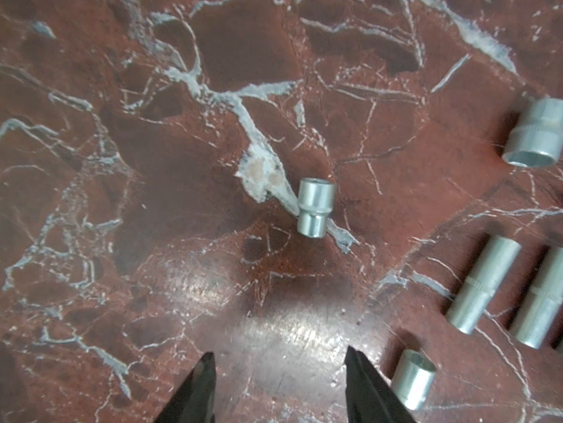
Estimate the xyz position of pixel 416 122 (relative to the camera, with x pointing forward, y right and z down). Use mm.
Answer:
(120, 62, -38)

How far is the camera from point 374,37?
0.380 feet

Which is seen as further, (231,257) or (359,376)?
(231,257)

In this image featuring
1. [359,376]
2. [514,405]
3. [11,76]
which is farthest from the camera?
[514,405]

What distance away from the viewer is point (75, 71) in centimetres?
11.5

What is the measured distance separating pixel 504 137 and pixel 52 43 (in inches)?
8.18

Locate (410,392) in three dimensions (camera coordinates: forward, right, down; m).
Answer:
(0.120, 0.060, 0.080)

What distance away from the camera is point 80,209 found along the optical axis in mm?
122

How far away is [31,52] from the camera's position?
114mm

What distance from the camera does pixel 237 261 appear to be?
0.412 feet

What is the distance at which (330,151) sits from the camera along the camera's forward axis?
0.397 feet

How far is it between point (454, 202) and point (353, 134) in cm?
5.8

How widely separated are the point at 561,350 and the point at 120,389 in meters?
0.224

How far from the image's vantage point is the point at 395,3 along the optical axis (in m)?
0.115

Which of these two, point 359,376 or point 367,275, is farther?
point 367,275

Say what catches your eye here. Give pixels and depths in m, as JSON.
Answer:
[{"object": "table", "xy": [113, 146], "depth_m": 0.119}, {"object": "short socket", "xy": [315, 207], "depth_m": 0.112}]

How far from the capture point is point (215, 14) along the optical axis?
0.374ft

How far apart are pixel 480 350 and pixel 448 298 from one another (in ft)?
0.108
